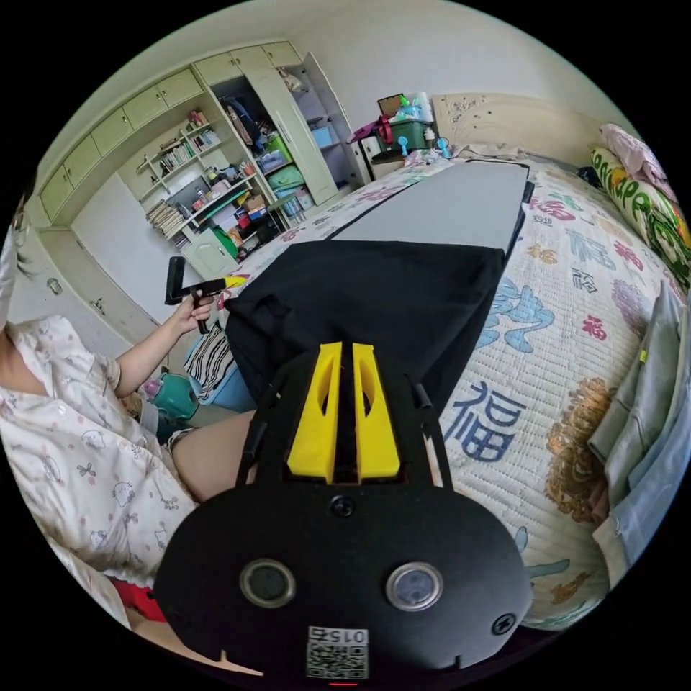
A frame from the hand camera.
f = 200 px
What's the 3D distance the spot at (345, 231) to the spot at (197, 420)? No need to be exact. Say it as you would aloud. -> two thousand thirty-two millimetres
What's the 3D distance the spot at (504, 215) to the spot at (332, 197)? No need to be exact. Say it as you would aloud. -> three thousand seven hundred ninety-eight millimetres
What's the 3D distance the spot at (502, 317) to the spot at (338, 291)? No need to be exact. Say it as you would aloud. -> three hundred seventy-three millimetres
